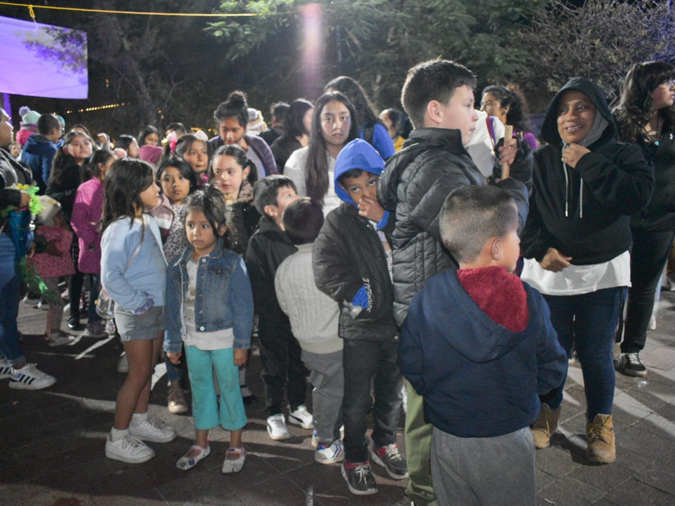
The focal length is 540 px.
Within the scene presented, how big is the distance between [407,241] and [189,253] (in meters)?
1.43

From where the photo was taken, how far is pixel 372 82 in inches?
606

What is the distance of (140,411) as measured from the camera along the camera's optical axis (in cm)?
342

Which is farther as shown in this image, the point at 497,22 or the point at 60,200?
the point at 497,22

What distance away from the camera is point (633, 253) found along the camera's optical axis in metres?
4.06

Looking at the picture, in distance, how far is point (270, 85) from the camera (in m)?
17.9

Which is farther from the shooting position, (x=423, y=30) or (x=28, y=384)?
(x=423, y=30)

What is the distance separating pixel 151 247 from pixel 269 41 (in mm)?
15650

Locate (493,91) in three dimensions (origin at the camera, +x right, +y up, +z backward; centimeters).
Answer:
(142, 147, -497)

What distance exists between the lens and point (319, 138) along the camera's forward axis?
3961 millimetres

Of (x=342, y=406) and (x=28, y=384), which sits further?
(x=28, y=384)

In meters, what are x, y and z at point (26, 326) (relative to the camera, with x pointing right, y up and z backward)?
(-3.46, -0.82, -5.99)

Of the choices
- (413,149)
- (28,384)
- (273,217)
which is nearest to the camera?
(413,149)

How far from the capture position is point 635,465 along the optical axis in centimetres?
300

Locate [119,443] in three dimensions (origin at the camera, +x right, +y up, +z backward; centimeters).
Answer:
(-129, -112, -319)

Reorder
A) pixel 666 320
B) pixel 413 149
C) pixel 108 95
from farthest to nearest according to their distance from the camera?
pixel 108 95 → pixel 666 320 → pixel 413 149

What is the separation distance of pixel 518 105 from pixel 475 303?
371 centimetres

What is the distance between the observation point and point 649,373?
4.22 meters

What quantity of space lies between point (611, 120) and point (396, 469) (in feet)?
7.17

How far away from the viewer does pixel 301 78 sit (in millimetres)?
17126

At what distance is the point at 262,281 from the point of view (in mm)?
3593

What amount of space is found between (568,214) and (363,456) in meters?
1.72

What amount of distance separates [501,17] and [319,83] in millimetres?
5851
